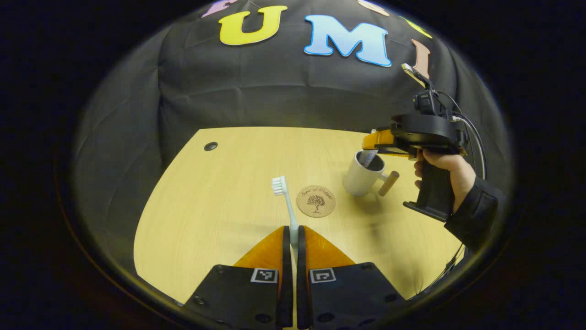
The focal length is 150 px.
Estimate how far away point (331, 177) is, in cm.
40.6
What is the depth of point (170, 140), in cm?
65.2
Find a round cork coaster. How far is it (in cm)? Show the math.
Pixel: (316, 198)
Opposite edges: (296, 201), (335, 201)
Size in the image = 335 - 296 = 39 px
Actual size ≈ 9.7 cm
Depth = focal length · actual size / size in the image = 150 · 9.7 / 39 = 37.3 cm
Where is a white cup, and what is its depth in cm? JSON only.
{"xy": [360, 177], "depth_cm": 32.1}
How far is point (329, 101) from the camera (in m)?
0.556
